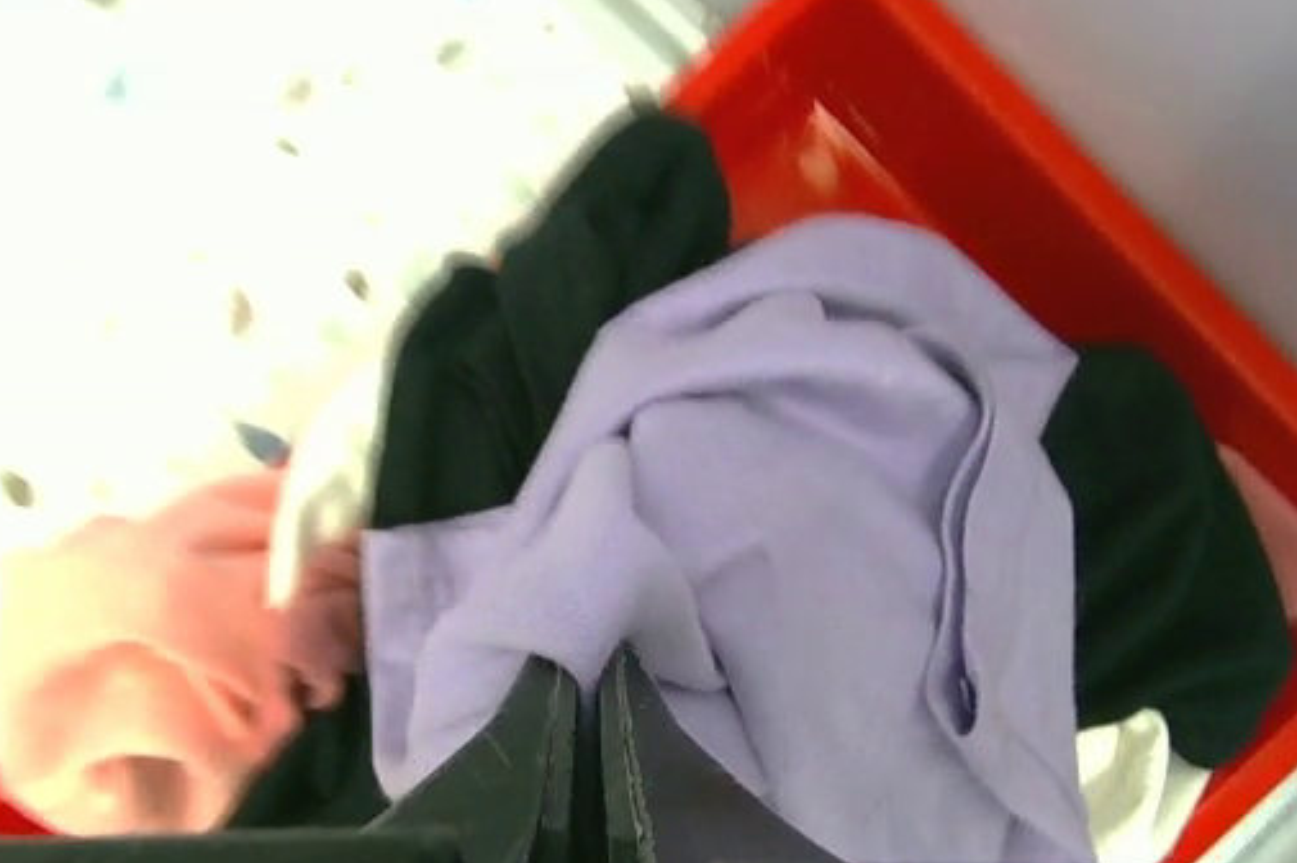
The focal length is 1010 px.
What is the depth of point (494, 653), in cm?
13.7
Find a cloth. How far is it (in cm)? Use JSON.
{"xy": [1180, 615], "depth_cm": 29.2}
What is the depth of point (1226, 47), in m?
0.246
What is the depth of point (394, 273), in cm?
39.7
